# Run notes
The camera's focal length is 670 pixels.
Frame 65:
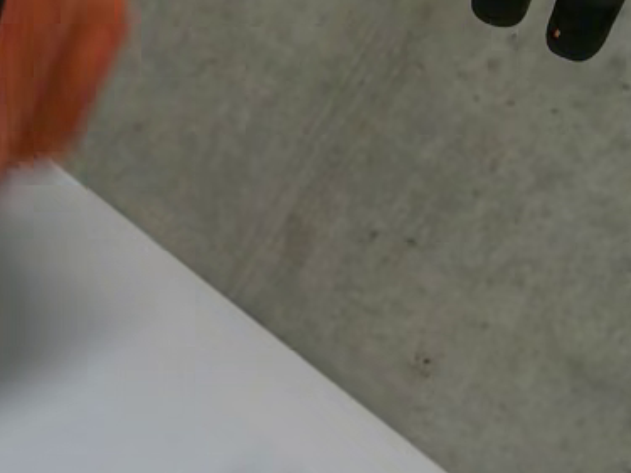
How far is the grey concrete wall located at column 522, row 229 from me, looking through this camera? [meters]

0.624 metres.

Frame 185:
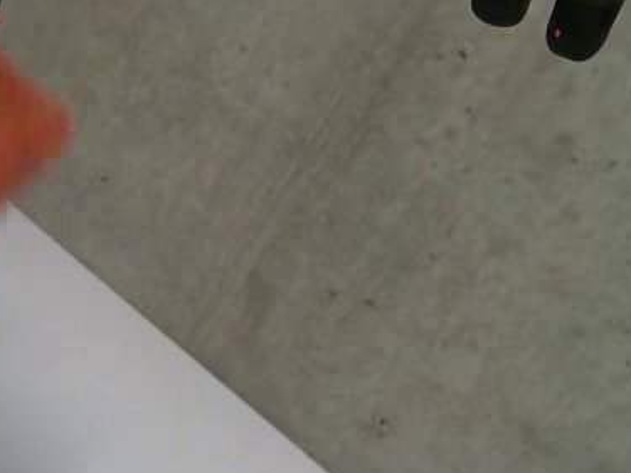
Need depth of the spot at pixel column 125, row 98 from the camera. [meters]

0.777 metres.

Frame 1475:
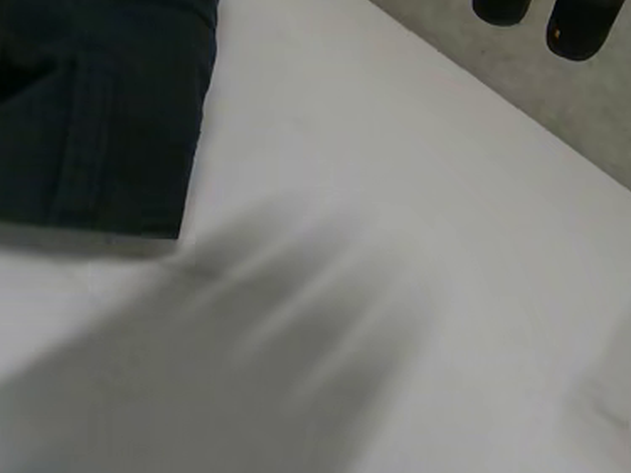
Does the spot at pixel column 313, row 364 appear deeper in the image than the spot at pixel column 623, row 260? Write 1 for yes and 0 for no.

0

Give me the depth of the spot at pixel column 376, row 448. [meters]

0.228 metres.

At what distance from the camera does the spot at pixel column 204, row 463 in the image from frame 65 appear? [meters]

0.456 metres.

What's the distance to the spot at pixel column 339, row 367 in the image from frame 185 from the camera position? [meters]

0.689 metres.

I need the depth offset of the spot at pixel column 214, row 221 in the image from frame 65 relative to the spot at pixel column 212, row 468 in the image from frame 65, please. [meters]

0.286 metres.

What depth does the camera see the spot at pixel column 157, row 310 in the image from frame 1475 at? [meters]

0.224 metres.

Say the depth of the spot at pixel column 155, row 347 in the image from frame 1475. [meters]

0.212 metres.

